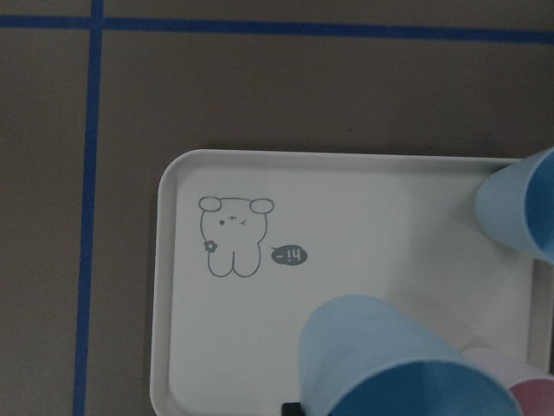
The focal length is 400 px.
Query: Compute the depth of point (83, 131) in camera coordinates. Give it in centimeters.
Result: ~32.6 centimetres
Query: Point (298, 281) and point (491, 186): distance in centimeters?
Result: ~15.8 centimetres
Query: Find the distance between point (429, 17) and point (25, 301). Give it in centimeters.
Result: ~39.8 centimetres
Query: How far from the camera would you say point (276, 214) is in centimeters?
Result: ~32.1 centimetres
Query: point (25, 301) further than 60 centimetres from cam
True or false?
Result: False
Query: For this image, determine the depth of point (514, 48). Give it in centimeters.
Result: ~31.7 centimetres
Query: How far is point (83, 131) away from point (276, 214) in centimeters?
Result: ~17.0 centimetres
